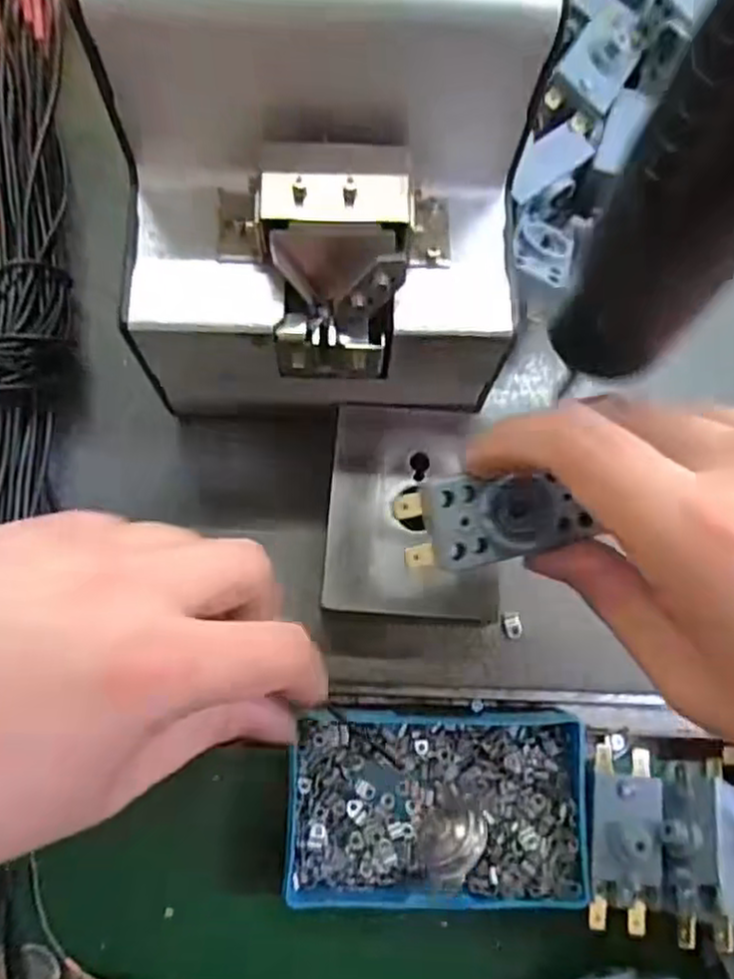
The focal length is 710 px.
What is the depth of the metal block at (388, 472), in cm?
27.8
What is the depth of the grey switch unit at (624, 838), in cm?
27.8
